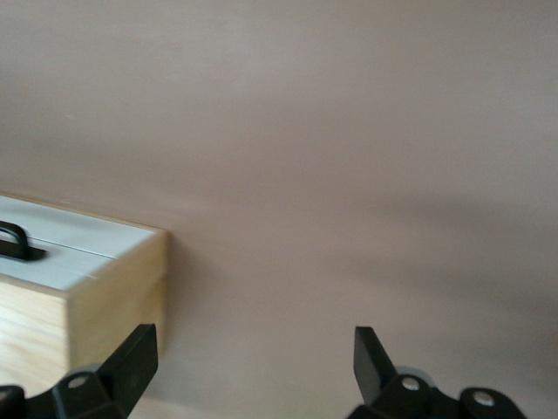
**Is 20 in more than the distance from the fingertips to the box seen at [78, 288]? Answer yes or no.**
yes

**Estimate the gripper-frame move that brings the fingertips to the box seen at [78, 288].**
left: 7.8 in / down: 1.7 in / forward: 7.2 in

